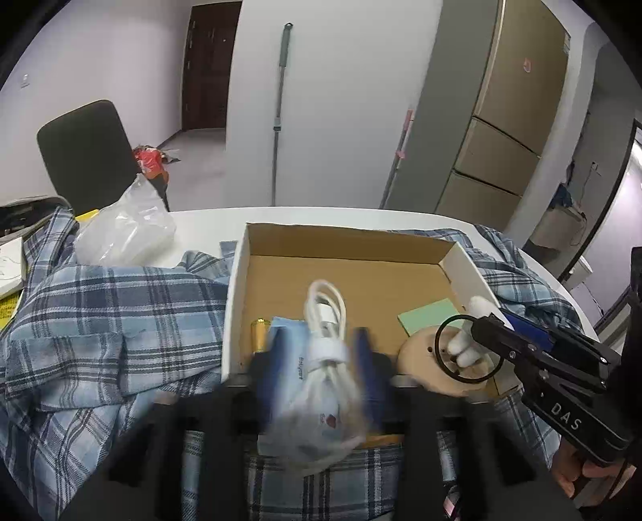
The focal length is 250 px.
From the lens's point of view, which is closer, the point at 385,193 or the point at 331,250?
the point at 331,250

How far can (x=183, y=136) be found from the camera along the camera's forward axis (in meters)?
2.786

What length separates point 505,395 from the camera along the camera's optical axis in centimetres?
16.4

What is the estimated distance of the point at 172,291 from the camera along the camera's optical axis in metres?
0.164

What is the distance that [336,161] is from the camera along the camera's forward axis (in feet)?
3.982

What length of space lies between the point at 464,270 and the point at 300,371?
0.223m

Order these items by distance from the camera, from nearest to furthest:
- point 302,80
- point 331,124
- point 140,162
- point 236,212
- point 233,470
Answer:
point 233,470
point 236,212
point 302,80
point 331,124
point 140,162

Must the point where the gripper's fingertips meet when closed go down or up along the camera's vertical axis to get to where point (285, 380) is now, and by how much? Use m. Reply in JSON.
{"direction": "down", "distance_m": 0.019}

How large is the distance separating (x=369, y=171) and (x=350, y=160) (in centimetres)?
13.3

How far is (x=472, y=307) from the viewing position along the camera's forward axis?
0.514 feet

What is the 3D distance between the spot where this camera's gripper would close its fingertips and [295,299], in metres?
0.084

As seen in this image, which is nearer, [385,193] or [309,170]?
[385,193]

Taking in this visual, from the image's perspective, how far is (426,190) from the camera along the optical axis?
1040 millimetres

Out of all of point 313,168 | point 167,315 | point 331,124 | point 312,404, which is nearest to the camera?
point 312,404

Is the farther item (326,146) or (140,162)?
(140,162)

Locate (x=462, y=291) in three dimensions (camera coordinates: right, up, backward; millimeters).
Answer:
(162, -25, -247)

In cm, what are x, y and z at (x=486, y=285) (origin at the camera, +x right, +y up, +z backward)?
(17.3, -1.6, -21.6)

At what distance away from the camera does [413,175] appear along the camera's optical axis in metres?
1.143

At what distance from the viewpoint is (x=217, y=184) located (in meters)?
1.868

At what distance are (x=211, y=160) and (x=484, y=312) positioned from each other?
2700mm

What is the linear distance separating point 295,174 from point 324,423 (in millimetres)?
1282

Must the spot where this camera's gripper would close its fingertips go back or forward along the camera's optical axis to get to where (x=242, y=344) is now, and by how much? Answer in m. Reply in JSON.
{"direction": "forward", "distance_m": 0.037}

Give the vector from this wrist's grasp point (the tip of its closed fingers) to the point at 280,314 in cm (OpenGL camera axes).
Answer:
(-3.3, -0.1, -6.7)

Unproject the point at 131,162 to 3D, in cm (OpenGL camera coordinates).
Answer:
(-60.9, 35.0, -56.3)

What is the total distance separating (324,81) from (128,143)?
881 millimetres

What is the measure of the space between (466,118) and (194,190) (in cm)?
193.9

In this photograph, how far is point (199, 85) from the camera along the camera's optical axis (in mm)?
2489
